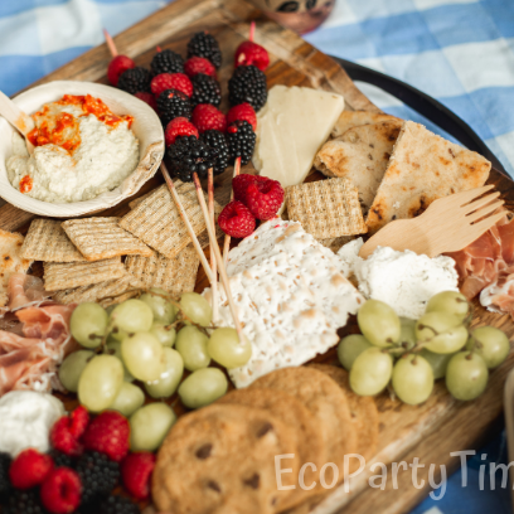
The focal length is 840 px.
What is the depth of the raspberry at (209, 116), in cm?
50.6
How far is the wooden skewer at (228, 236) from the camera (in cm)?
46.9
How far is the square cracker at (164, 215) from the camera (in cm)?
48.2
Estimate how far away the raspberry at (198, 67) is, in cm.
53.8
